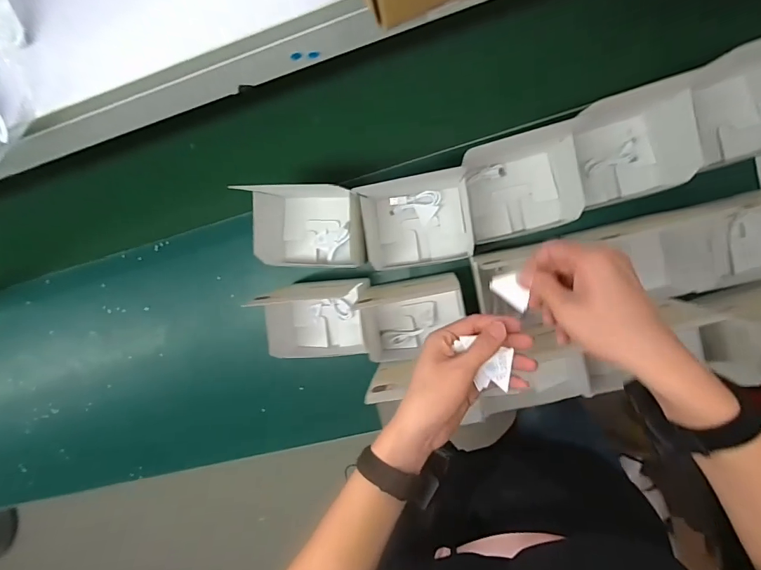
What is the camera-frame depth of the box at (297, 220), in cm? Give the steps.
Opposite edges: (230, 186), (365, 262)
True size across the view ~ 25.2 cm
Size in the image = sqrt((365 - 230)**2 + (262 - 186)**2) = 155 px
Focal length ~ 410 px
Depth = focal length * true size / size in the image = 410 * 25.2 / 155 = 66.7 cm
